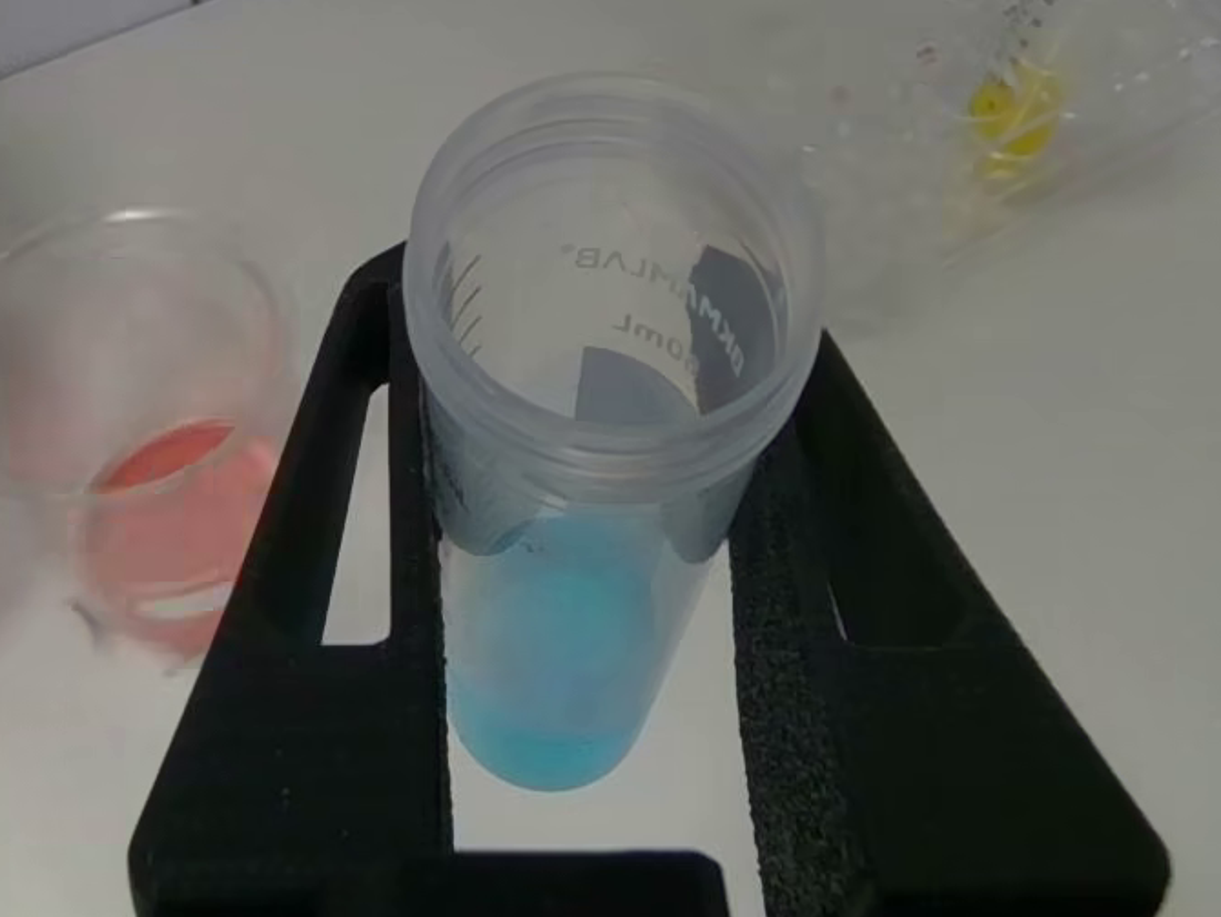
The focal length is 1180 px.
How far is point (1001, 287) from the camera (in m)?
0.41
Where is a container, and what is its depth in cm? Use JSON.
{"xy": [616, 248], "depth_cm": 11.8}
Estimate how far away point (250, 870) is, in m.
0.07
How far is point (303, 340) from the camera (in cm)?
39.5
